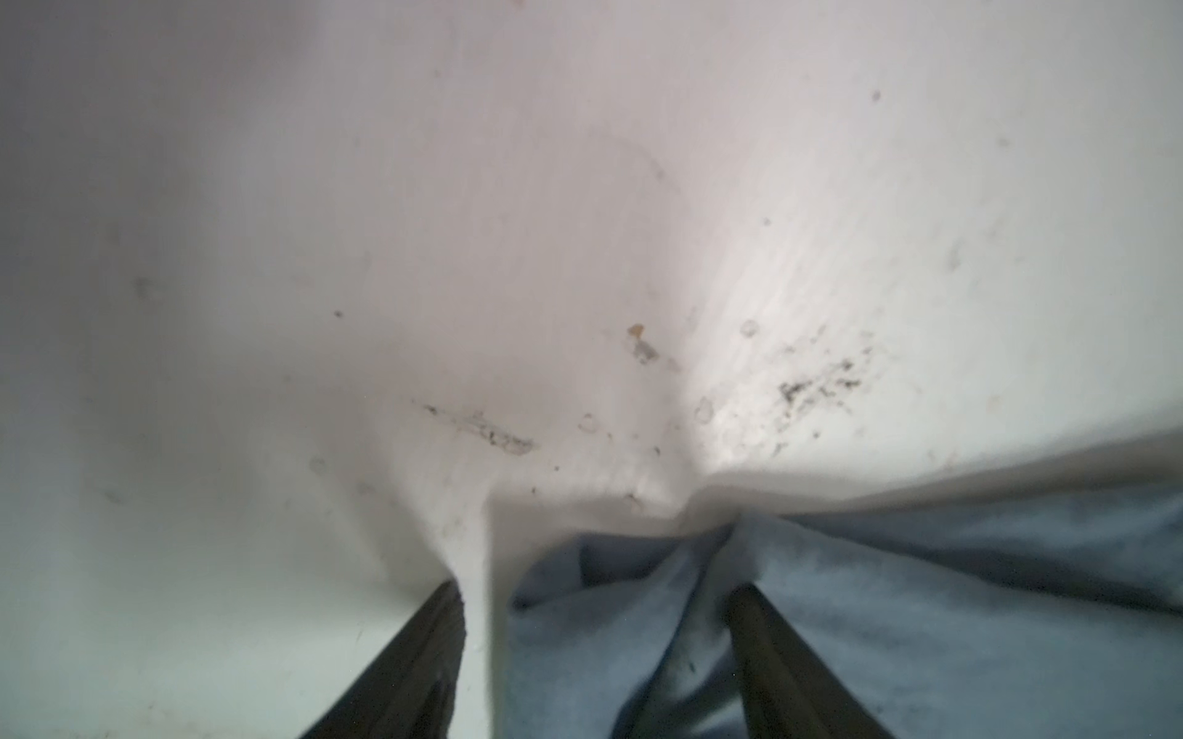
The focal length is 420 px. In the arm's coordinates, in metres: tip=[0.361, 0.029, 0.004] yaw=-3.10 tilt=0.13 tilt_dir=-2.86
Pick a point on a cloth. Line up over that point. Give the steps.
Cloth: pixel (959, 578)
Where the gripper would land: (593, 603)
Gap right in the picture ≈ 0.076 m
Gap up in the picture ≈ 0.011 m
Picture right, in the arm's axes = (cos(yaw), sin(yaw)) = (cos(-3.10), sin(-3.10)) = (-0.999, -0.042)
Picture up, in the arm's axes = (-sin(yaw), cos(yaw)) = (0.042, -0.999)
Move = gap right × picture right + gap up × picture up = 0.076 × (-0.999, -0.042) + 0.011 × (0.042, -0.999) = (-0.075, -0.014) m
Goal = tip + move = (0.361, 0.029) + (-0.075, -0.014) = (0.286, 0.015) m
Distance to move = √((-0.075)² + (-0.014)²) = 0.076 m
Lined up before the move (within 0.02 m)? 0.076 ≥ 0.02, so no
